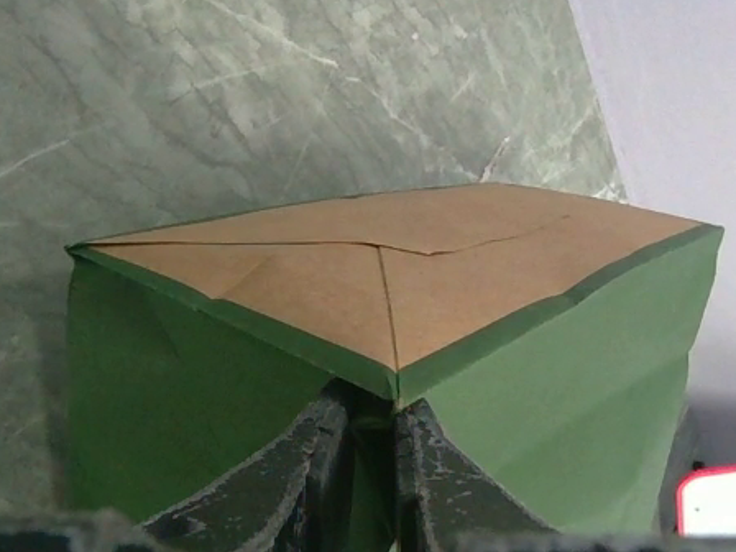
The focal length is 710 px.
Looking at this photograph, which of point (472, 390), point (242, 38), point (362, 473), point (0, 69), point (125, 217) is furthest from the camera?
point (242, 38)

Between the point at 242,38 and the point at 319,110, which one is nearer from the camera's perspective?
the point at 242,38

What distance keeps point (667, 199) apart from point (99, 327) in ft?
1.653

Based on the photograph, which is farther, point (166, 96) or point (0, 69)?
point (166, 96)

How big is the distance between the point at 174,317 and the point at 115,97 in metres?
0.108

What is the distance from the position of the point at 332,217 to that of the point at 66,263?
87 millimetres

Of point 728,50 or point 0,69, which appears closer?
point 0,69

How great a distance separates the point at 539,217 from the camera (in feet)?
0.809

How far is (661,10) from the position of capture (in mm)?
457

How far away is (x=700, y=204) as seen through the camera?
56.2 cm

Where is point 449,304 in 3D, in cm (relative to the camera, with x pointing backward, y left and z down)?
(-16.8, -1.9, 0.7)

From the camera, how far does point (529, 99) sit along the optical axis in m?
0.448

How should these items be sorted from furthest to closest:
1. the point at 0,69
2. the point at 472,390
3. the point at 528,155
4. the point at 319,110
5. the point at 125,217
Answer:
the point at 528,155, the point at 319,110, the point at 125,217, the point at 0,69, the point at 472,390

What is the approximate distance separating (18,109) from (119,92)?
3.4 cm

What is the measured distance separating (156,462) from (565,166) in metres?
0.385

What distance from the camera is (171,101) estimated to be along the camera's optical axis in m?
0.257

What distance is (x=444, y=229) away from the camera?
0.224 m

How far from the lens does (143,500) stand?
0.192 metres

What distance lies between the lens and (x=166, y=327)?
171 millimetres

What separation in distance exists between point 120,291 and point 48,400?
7.6 centimetres

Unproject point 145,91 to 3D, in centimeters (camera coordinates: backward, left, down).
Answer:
(-25.0, 7.6, -6.3)

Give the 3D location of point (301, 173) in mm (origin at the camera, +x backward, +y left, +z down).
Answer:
(-307, 28, -43)

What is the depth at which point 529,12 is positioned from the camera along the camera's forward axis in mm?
437
